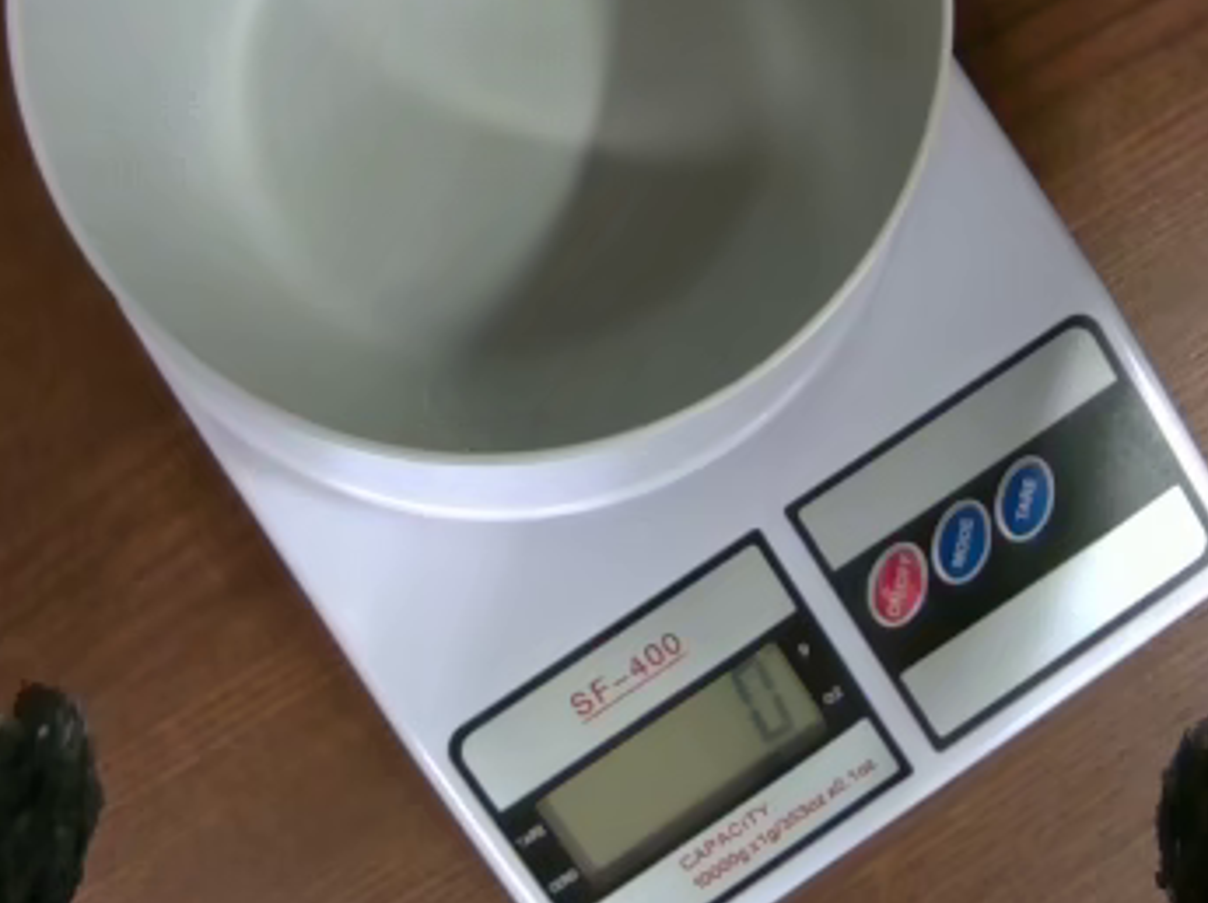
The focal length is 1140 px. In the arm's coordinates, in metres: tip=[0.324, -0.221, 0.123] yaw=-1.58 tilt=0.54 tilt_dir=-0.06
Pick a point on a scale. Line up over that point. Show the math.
Scale: at (698, 670)
Where the gripper would land: (623, 610)
Gap right in the image ≈ 0.014 m
Gap up in the image ≈ -0.011 m
Image right, in the arm's axes = (cos(yaw), sin(yaw)) = (cos(-1.58), sin(-1.58)) = (-0.009, -1.000)
Image up, in the arm's axes = (-sin(yaw), cos(yaw)) = (1.000, -0.009)
Move = gap right × image right + gap up × image up = 0.014 × (-0.009, -1.000) + (-0.011) × (1.000, -0.009) = (-0.011, -0.014) m
New position = tip + move = (0.324, -0.221) + (-0.011, -0.014) = (0.313, -0.235) m
Distance to move = √((-0.011)² + (-0.014)²) = 0.018 m
Lined up already (within 0.02 m)? 0.018 < 0.02, so yes
